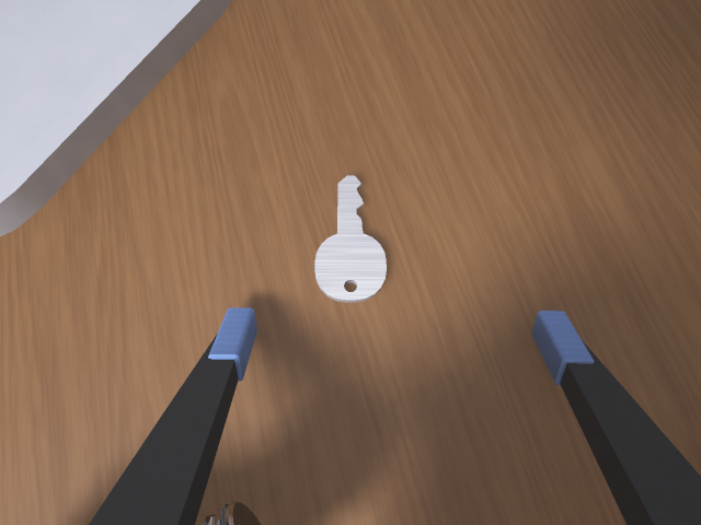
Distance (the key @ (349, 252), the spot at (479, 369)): 2.1 inches.
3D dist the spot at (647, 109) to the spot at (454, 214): 3.3 inches.
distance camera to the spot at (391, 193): 6.0 inches.
